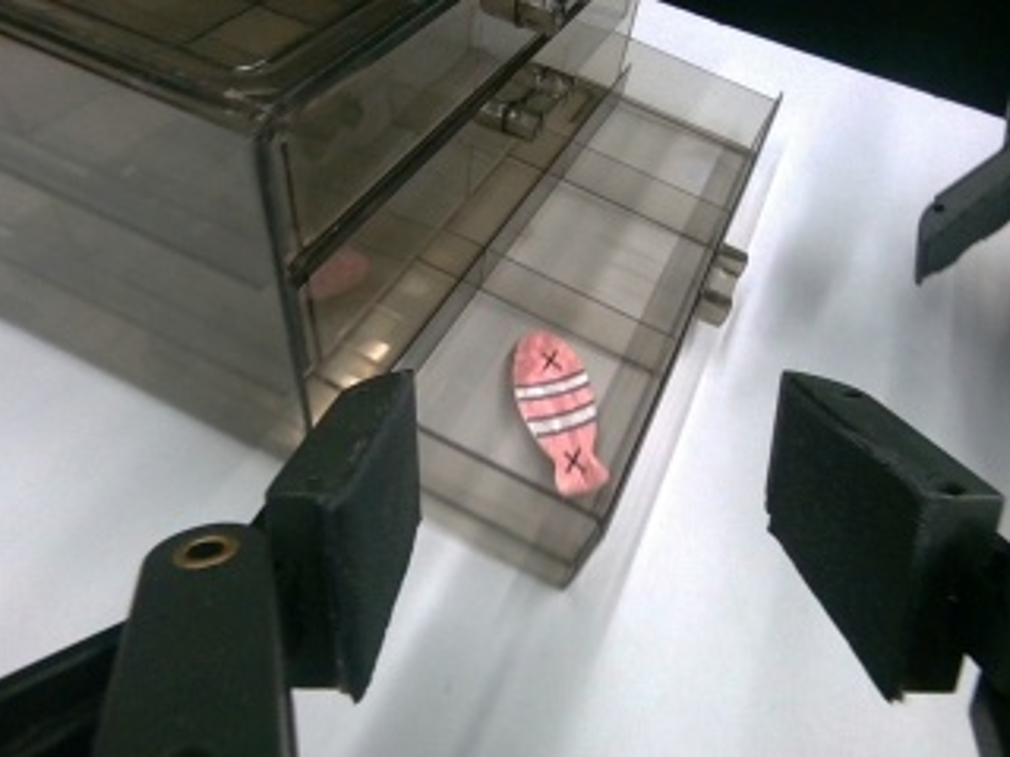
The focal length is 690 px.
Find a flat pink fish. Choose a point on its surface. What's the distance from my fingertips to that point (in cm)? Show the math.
Where the fingertips would meet: pixel (595, 424), depth: about 11.4 cm
Flat pink fish: pixel (563, 411), depth: about 19.8 cm
Ahead = object depth - fingertip depth = 19.8 - 11.4 = 8.4 cm
Right of the fingertips: about -0.2 cm
Down from the fingertips: about 0.2 cm
Straight-line distance = sqrt(ahead^2 + right^2 + down^2) = sqrt(8.4^2 + (-0.2)^2 + 0.2^2) = 8.4 cm
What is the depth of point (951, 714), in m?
0.171
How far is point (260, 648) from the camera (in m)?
0.053
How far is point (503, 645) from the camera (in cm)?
16.3
